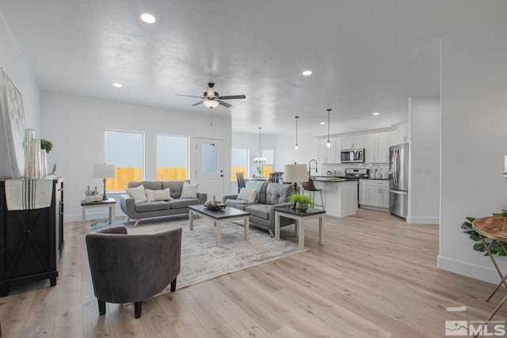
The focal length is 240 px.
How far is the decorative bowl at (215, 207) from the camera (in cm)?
412.1
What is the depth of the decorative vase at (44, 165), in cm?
269.3
